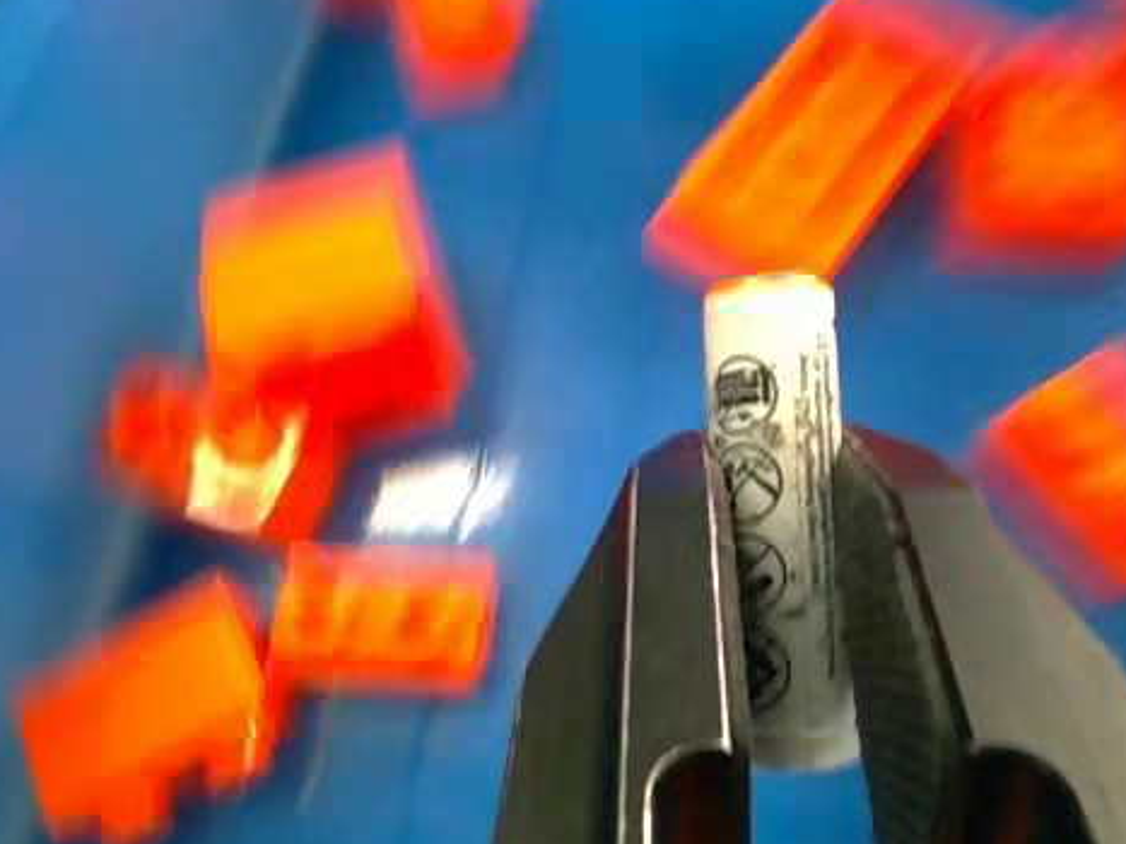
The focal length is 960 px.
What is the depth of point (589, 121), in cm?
20.7
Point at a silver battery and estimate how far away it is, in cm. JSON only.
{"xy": [772, 442], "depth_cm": 9.5}
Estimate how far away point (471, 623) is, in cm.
15.3
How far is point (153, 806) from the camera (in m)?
0.14
